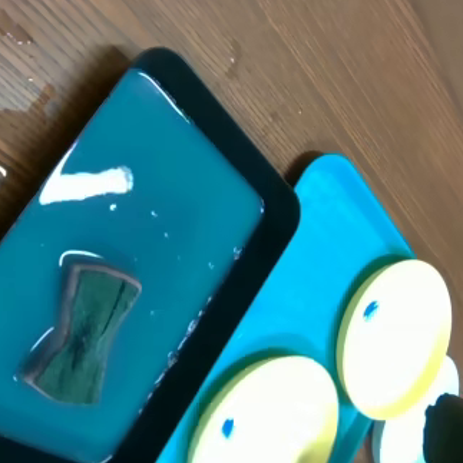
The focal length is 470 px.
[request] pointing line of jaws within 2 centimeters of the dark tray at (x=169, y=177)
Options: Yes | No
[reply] No
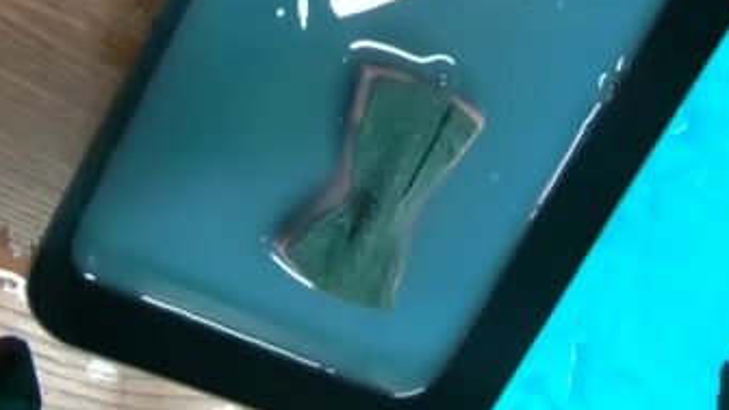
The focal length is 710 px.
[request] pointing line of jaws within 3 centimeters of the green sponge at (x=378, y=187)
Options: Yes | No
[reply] No
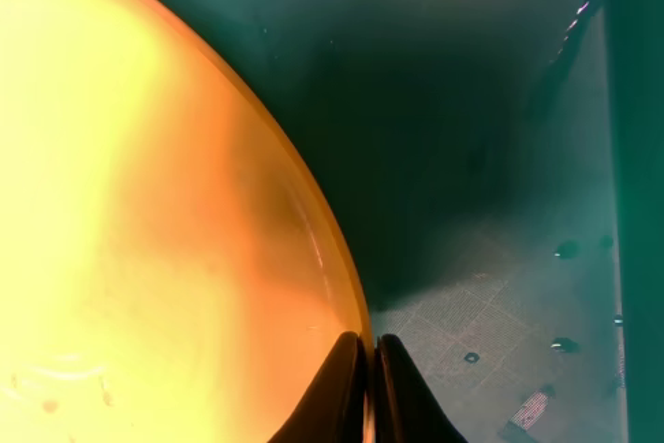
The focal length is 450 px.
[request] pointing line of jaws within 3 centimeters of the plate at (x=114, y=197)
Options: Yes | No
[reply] No
